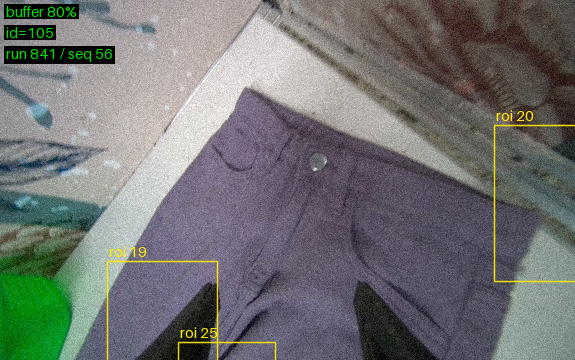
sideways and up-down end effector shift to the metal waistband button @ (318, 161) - right by 3.4 centimetres, up by 0.9 centimetres
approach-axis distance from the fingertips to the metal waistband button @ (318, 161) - 12.5 centimetres
